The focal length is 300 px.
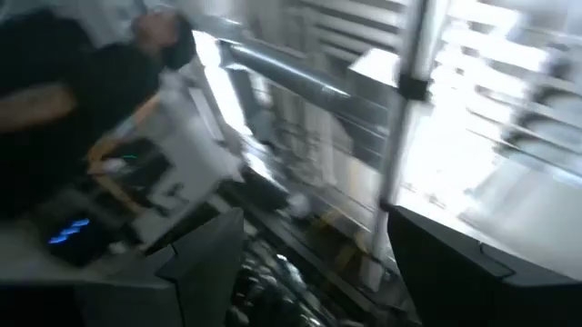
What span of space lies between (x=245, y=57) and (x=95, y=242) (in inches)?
109.78

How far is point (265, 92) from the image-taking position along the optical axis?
330.9 cm

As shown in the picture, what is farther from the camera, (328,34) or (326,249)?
(326,249)

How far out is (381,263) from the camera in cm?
383.9

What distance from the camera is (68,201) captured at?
123.86 inches

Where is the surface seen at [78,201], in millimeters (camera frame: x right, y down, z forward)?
(-2378, 388, 3236)

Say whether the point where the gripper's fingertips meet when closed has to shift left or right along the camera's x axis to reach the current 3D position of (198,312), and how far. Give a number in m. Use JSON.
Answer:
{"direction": "left", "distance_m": 0.031}

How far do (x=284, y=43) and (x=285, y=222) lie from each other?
111.05 inches

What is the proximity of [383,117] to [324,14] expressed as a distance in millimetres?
945

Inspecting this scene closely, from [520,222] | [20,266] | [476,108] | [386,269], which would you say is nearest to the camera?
[476,108]

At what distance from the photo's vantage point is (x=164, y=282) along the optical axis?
54mm

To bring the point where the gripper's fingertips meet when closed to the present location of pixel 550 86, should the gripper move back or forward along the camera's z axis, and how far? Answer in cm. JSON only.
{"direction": "forward", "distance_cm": 154.8}

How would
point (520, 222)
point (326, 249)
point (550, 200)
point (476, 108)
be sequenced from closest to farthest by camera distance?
point (476, 108), point (550, 200), point (520, 222), point (326, 249)

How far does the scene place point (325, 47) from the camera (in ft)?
8.179

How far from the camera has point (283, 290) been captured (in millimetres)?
4233

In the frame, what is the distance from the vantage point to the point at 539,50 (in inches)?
61.74

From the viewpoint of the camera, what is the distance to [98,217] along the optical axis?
3.457 meters

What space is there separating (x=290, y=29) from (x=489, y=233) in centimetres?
261.3

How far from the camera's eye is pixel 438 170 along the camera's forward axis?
2.556m

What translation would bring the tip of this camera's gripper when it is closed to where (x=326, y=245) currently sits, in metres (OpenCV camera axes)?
(0.494, 1.190, 4.370)

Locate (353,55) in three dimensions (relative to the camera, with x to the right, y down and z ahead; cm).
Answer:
(49.1, -89.9, 238.9)

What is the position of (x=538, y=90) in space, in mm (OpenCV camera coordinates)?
(1443, -446, 1708)

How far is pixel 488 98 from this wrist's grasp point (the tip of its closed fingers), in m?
2.241

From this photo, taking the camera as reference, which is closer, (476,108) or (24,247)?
(476,108)

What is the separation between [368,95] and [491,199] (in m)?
1.361

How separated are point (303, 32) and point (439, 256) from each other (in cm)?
270.2

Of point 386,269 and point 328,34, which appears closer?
point 328,34
